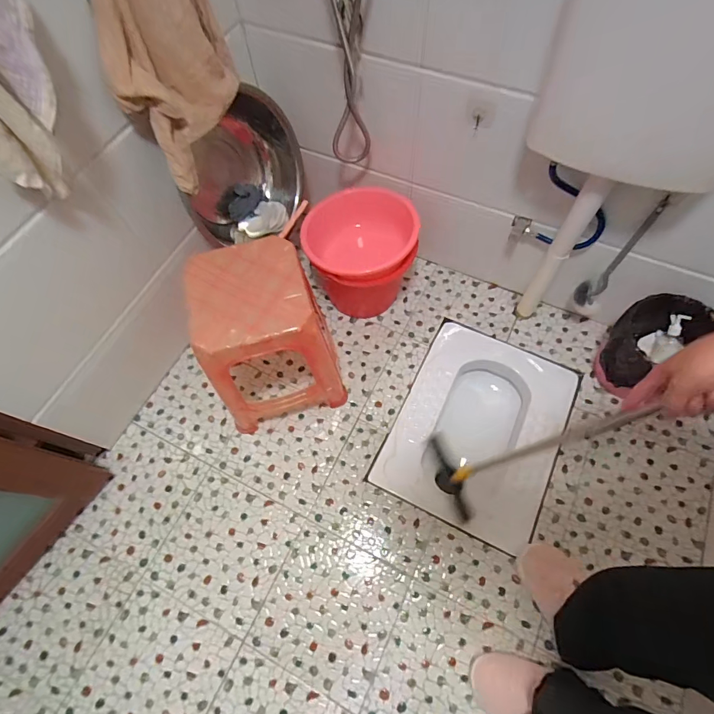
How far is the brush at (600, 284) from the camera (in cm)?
99.3
